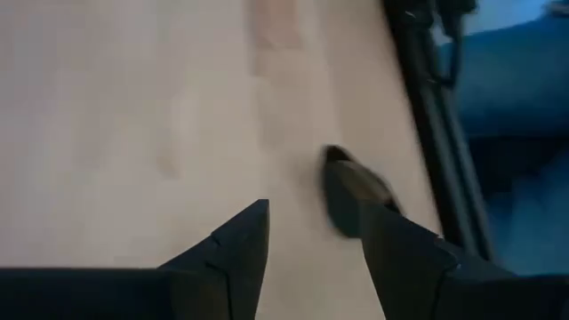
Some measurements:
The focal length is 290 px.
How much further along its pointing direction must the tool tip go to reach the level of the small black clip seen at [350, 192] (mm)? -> Roughly 32mm ahead of the tips.
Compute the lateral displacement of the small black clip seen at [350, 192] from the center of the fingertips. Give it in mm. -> About 21mm to the right, I think.
